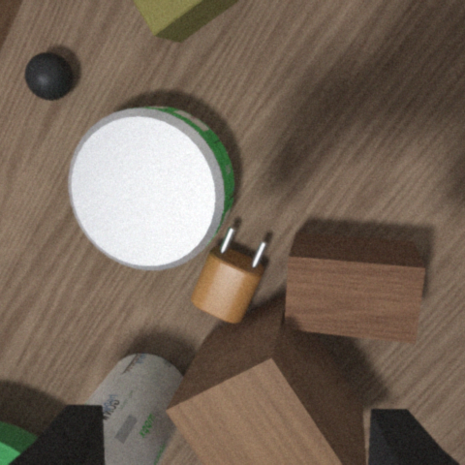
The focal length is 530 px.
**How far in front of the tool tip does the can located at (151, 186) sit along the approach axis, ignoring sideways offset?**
about 0.145 m

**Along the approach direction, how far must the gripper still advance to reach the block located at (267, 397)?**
about 0.099 m

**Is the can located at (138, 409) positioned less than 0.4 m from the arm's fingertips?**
yes

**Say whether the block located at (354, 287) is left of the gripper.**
no

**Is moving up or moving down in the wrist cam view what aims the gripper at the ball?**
up

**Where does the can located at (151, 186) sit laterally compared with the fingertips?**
0.043 m to the left

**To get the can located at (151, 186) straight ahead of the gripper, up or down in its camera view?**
up

